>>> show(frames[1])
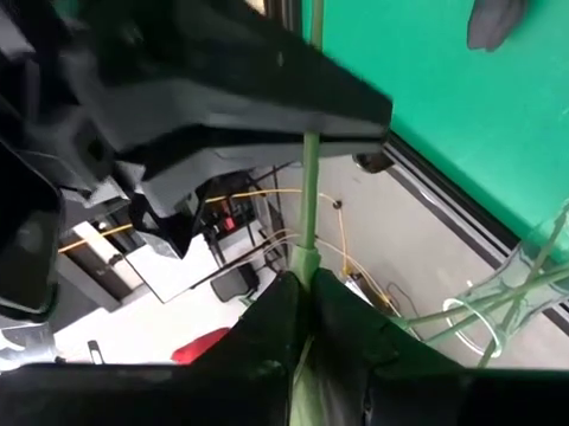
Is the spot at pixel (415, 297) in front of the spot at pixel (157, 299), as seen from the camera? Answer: yes
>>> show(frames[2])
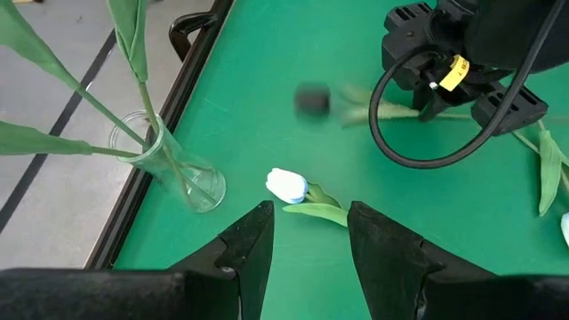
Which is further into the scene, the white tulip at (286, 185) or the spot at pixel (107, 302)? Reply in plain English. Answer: The more distant is the white tulip at (286, 185).
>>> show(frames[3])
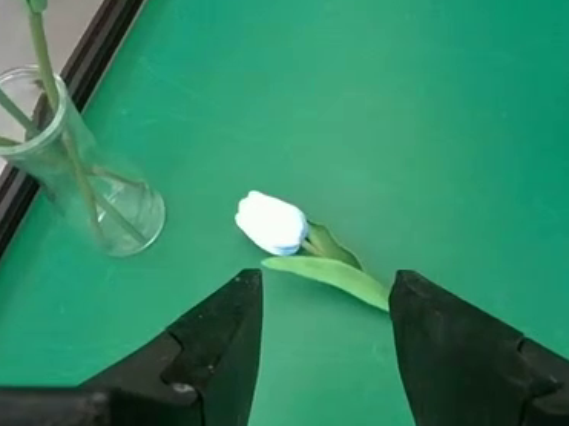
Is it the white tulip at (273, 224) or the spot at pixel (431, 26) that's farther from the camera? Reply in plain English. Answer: The spot at pixel (431, 26), by depth.
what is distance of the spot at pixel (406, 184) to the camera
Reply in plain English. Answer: About 361 mm.
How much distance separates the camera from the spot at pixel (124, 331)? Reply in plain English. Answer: Maybe 332 mm.
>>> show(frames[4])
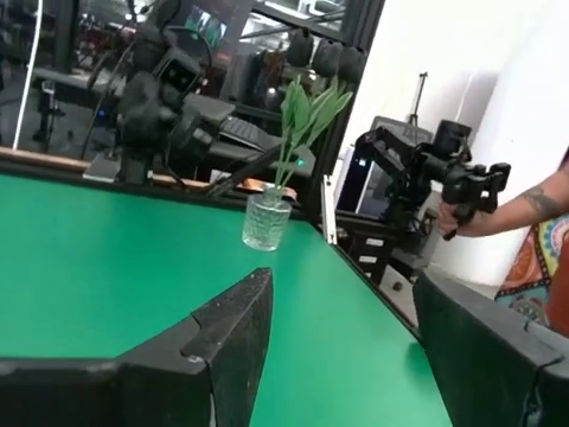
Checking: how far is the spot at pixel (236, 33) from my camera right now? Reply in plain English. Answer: I'd estimate 1521 mm.
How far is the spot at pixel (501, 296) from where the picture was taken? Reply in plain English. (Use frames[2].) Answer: The depth is 41 mm.
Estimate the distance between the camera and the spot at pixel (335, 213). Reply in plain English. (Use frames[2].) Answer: Estimated at 311 mm.
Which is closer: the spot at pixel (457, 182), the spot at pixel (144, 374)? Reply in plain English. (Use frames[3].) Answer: The spot at pixel (144, 374) is nearer.
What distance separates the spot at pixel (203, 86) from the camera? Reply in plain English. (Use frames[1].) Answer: Roughly 95 mm.
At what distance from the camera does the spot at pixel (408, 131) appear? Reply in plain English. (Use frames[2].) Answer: That's 367 mm.
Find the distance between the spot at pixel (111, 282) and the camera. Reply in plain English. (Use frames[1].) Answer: Around 5907 mm.
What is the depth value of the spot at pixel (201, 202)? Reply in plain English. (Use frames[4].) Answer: Approximately 778 mm.
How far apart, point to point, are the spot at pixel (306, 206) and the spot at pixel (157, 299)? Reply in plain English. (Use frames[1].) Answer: I get 6607 mm.
